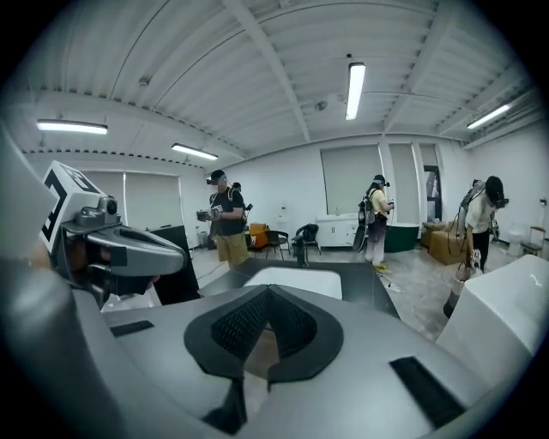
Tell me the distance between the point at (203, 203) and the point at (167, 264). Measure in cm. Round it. About 496cm.
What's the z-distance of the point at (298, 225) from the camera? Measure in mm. About 3405mm.
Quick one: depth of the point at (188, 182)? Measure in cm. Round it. About 385cm.
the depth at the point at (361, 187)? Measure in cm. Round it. About 283cm.
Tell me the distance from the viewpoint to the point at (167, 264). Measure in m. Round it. About 0.10m.
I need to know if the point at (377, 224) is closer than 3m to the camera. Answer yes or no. Yes.
